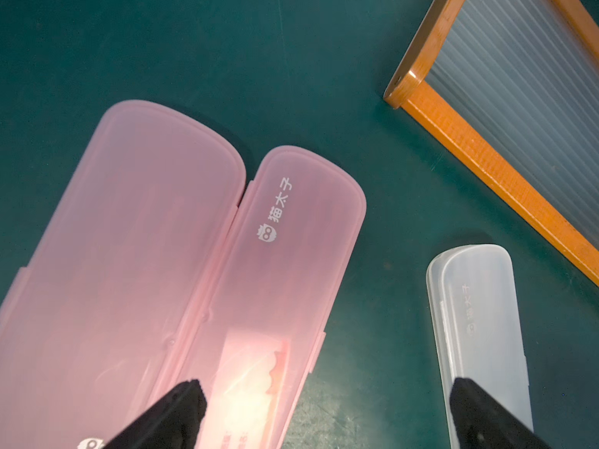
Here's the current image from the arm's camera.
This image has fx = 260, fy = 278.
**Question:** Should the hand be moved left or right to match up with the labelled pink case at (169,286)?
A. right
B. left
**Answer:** B.

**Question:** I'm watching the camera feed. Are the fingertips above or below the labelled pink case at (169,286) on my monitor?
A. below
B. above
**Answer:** A.

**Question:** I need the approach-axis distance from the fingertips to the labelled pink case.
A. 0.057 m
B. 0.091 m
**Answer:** A.

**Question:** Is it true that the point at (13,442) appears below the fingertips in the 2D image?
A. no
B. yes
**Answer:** B.

